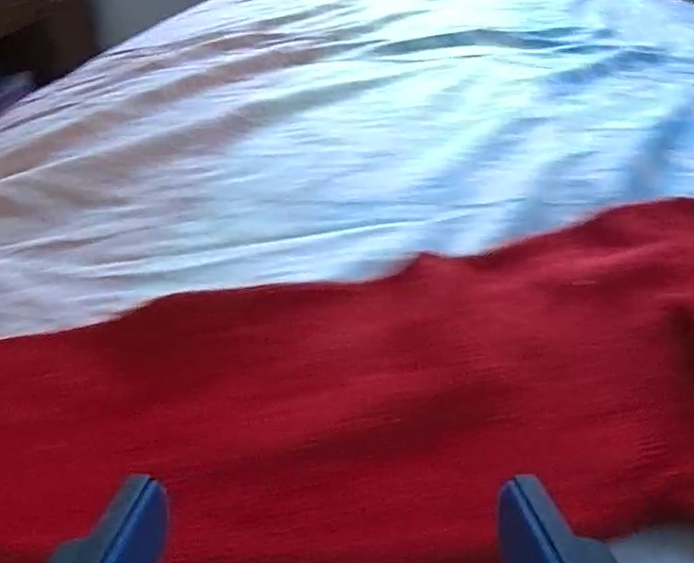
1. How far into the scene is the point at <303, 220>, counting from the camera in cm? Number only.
29.7
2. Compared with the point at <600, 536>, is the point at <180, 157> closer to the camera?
no
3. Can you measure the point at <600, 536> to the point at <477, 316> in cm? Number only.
9.8
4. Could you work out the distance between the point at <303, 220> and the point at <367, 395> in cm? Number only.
13.1
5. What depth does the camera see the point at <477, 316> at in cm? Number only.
21.8
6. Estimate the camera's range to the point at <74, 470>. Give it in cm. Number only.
16.7
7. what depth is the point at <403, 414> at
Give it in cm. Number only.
18.2
